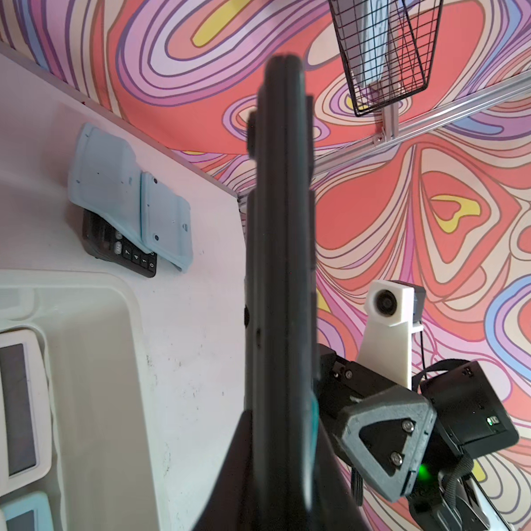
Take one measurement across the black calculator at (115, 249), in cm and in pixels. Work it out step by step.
True size ~ 12.5 cm
Opposite edges: (82, 226), (154, 275)
Size in the image = sqrt((154 - 82)**2 + (275 - 226)**2) = 87 px
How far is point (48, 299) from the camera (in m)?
0.225
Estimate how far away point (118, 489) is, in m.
0.245
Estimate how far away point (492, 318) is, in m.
0.649
